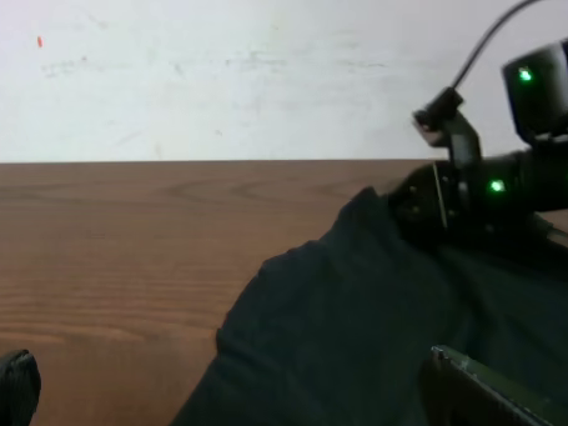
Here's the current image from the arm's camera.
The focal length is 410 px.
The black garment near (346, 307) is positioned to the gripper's right.
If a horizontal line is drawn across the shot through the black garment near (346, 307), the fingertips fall below it.
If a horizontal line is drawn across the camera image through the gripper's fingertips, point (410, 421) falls below it.
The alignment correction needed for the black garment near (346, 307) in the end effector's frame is 0.098 meters right and 0.144 meters down.
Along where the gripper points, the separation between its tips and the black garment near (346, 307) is 0.210 meters.
